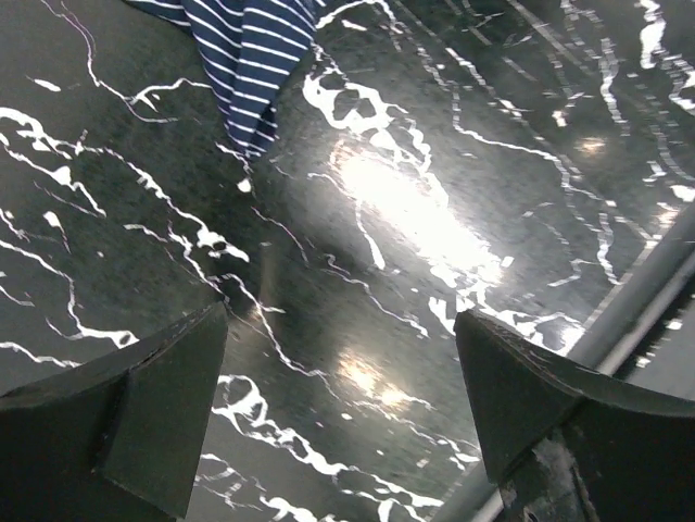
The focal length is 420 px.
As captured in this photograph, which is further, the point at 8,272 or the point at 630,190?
the point at 630,190

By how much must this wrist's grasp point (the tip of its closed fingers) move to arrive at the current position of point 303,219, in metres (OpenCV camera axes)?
(-0.021, -0.042, 0.061)

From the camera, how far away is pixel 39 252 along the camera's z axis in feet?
0.65

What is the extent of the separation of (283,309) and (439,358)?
3.49 inches

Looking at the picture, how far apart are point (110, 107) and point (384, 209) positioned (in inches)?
5.36

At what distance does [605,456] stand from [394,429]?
0.18m

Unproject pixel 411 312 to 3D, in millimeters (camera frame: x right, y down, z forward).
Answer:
(33, 25, 225)

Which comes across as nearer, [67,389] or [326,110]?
[67,389]

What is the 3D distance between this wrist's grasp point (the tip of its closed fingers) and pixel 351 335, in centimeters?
7.6

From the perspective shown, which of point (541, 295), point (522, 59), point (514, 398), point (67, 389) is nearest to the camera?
point (67, 389)

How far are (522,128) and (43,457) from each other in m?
0.23

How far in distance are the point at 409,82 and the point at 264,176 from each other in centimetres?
8.4

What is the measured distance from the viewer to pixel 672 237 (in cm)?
23.8

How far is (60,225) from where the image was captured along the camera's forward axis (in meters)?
0.20

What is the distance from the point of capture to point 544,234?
0.744ft

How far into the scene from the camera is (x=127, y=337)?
0.688 feet

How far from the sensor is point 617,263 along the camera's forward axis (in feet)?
0.77

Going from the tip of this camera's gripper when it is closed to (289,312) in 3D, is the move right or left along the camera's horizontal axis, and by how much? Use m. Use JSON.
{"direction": "left", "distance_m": 0.029}

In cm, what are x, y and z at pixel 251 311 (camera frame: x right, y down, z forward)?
(-5.0, 2.4, 21.5)

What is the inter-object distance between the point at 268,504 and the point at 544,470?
193 mm

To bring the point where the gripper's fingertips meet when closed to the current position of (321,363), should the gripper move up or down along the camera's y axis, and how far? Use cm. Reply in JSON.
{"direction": "down", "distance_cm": 3.3}

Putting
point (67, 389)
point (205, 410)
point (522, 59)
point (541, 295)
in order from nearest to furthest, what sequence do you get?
point (67, 389), point (205, 410), point (522, 59), point (541, 295)

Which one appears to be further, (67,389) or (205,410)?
(205,410)

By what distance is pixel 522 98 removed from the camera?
21.3cm

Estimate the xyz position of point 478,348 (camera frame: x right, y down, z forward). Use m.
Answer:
(0.040, 0.026, 0.130)

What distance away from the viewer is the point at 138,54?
189 millimetres

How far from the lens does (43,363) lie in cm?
20.7
